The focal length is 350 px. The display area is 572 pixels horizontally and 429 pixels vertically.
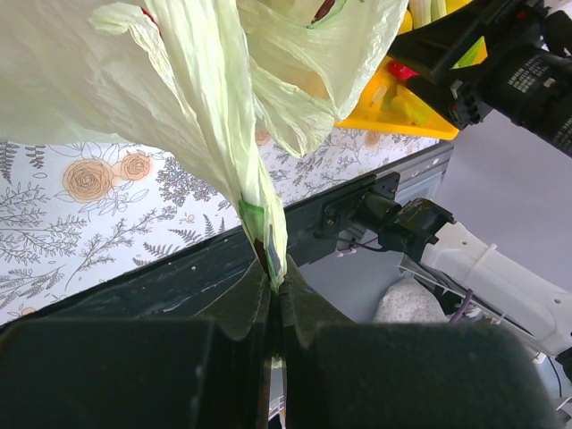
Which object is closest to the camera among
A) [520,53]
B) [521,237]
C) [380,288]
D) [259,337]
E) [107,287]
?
[259,337]

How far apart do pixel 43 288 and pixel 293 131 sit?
0.267 meters

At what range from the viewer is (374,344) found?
0.032 m

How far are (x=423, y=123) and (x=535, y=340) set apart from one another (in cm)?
32.4

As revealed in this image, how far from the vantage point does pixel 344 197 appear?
56.0 centimetres

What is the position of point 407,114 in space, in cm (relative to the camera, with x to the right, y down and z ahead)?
(18.4, -14.8, 50.1)

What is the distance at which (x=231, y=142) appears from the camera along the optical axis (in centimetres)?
11.4

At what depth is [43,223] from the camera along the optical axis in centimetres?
29.2

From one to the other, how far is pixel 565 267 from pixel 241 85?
0.793m

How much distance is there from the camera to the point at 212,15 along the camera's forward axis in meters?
0.108

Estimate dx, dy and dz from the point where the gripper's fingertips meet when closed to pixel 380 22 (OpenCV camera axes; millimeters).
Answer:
(66, -142, 71)

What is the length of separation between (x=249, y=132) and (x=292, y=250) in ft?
1.440

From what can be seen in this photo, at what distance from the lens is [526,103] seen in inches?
11.29

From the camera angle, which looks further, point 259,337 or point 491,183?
point 491,183

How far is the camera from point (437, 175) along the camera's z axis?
0.773 meters

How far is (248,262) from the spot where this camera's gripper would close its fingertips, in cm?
34.7

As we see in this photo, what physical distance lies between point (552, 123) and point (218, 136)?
296mm

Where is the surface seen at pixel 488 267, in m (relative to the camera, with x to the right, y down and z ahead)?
(0.275, 0.065, 0.457)

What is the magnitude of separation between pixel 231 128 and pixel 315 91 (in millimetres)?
153

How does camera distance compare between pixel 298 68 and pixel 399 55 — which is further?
pixel 399 55

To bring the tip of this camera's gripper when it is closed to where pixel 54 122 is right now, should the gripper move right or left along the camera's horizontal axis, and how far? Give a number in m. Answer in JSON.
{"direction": "left", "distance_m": 0.164}

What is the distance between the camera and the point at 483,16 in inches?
11.14

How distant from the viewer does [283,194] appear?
1.549 ft

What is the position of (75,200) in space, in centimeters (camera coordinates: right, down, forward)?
(-17.6, -1.5, 30.1)

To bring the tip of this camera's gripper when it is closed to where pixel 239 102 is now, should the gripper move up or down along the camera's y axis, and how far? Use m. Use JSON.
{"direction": "up", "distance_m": 0.056}

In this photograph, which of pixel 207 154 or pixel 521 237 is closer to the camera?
pixel 207 154

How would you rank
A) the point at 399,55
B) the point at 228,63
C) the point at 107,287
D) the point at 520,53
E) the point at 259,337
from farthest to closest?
the point at 107,287 → the point at 399,55 → the point at 520,53 → the point at 228,63 → the point at 259,337
